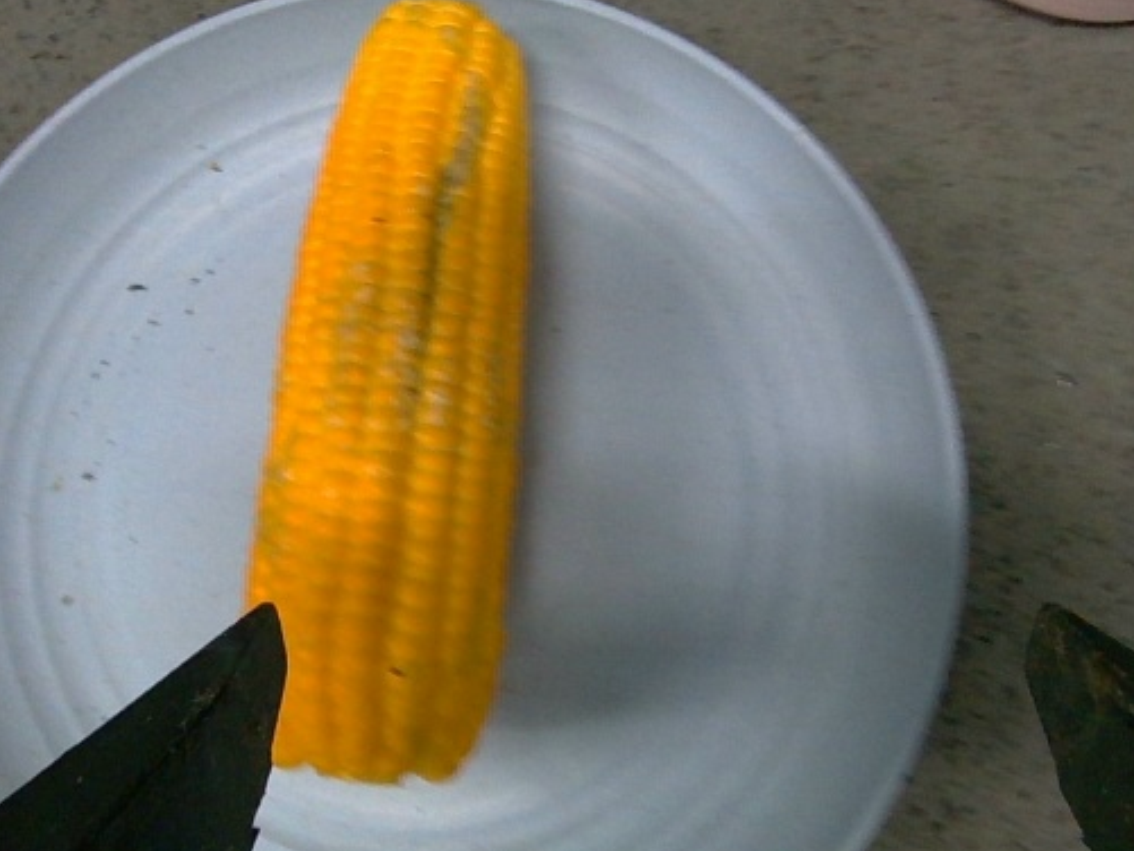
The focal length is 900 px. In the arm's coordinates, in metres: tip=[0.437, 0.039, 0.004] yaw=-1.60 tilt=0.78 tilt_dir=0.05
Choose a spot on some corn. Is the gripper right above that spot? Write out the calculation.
Corn: pixel (388, 483)
Where the gripper would land: (630, 643)
Gap right in the image ≈ -0.041 m
Gap up in the image ≈ 0.025 m
Image right, in the arm's axes = (cos(yaw), sin(yaw)) = (cos(-1.60), sin(-1.60)) = (-0.029, -1.000)
Image up, in the arm's axes = (-sin(yaw), cos(yaw)) = (1.000, -0.029)
Move = gap right × image right + gap up × image up = -0.041 × (-0.029, -1.000) + 0.025 × (1.000, -0.029) = (0.026, 0.040) m
Target = tip + move = (0.437, 0.039) + (0.026, 0.040) = (0.463, 0.079) m
Length of the move = √(0.026² + 0.040²) = 0.048 m
Lined up (within 0.02 m)? 0.048 ≥ 0.02, so no
